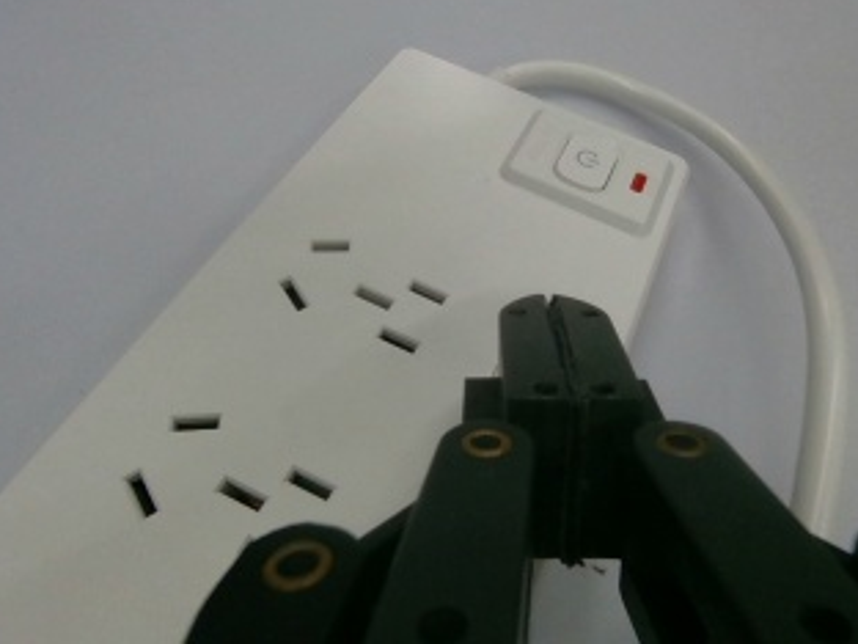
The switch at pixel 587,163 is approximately 1.3cm in width.
